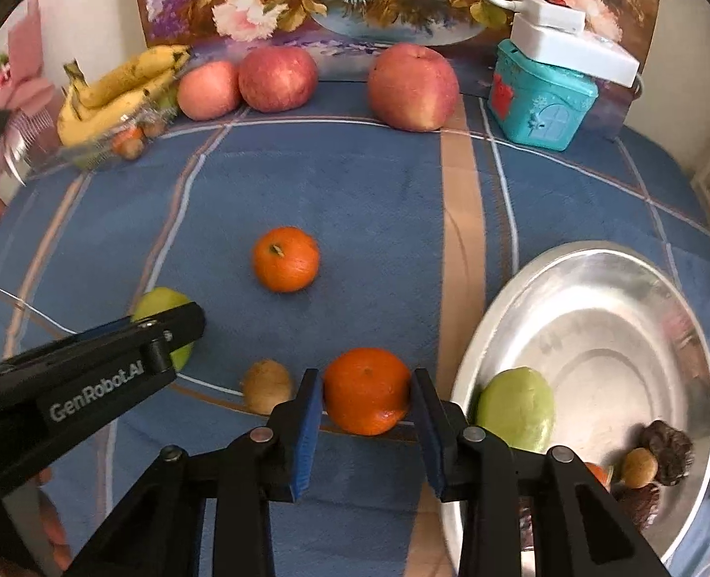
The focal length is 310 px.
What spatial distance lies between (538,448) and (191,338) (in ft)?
0.57

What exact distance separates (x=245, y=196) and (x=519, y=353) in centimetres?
20.5

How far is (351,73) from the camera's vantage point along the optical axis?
0.27 metres

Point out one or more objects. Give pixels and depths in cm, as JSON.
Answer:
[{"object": "small brown fruit", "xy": [266, 385], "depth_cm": 13.1}, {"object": "teal house-shaped box", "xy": [538, 103], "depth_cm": 17.9}, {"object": "silver plate", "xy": [613, 301], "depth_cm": 15.0}]

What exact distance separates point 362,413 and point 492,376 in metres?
0.07

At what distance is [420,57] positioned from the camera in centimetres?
18.0

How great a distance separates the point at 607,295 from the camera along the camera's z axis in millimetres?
151

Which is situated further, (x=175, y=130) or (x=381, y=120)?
(x=175, y=130)

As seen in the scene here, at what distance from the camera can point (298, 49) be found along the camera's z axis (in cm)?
21.6

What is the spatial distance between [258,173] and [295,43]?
0.579ft

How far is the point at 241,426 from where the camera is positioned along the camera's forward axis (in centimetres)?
14.1

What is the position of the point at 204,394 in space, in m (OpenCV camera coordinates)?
(-0.085, 0.058, 0.148)

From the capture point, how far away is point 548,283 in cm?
14.1

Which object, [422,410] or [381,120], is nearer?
[422,410]

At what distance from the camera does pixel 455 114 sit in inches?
9.50

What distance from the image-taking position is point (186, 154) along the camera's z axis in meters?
0.23

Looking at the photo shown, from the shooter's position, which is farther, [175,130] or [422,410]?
[175,130]

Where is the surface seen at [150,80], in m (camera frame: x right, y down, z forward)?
(-0.223, -0.228, 0.214)
